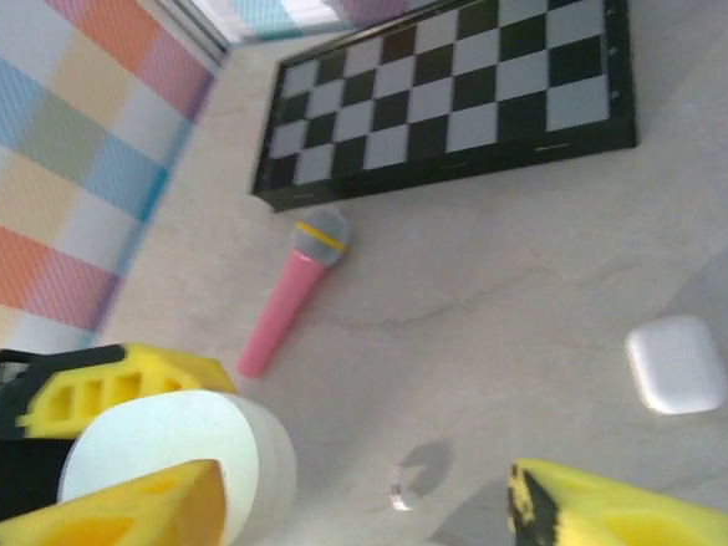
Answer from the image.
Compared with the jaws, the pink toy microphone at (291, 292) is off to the left.
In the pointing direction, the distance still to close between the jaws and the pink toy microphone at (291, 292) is 34.7 centimetres.
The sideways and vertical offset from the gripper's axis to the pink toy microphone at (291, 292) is 6.5 centimetres left and 12.4 centimetres down.
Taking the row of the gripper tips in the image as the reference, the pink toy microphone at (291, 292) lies above it.
